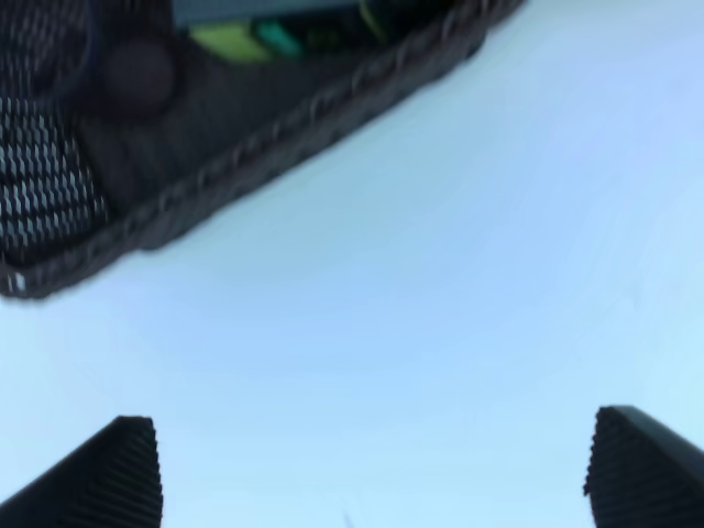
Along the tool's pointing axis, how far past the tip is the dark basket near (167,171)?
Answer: About 28.2 cm
